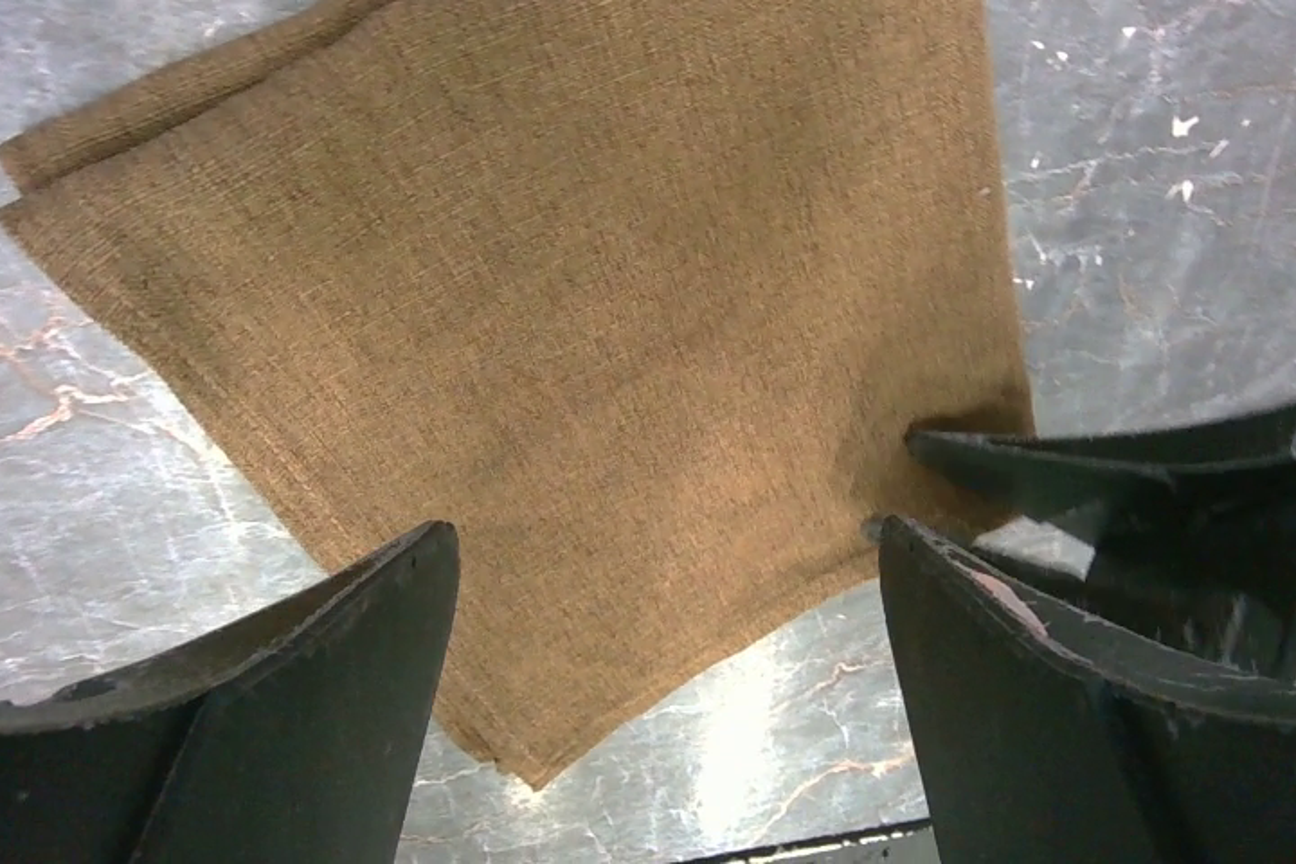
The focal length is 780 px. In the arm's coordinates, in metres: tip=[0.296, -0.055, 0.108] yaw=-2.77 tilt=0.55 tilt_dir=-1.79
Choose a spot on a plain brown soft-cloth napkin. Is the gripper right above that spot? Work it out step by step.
Plain brown soft-cloth napkin: pixel (542, 265)
Spot straight below the gripper: (563, 374)
Gap right in the image: about -0.003 m
Gap up in the image: about 0.032 m
Image right, in the arm's axes = (cos(yaw), sin(yaw)) = (cos(-2.77), sin(-2.77)) = (-0.932, -0.363)
Image up, in the arm's axes = (-sin(yaw), cos(yaw)) = (0.363, -0.932)
Move = gap right * image right + gap up * image up = -0.003 * (-0.932, -0.363) + 0.032 * (0.363, -0.932) = (0.014, -0.029) m
New position = tip + move = (0.296, -0.055) + (0.014, -0.029) = (0.310, -0.084) m
Length of the move = sqrt(0.014^2 + (-0.029)^2) = 0.032 m
Lined up (within 0.02 m)? 0.032 >= 0.02, so no
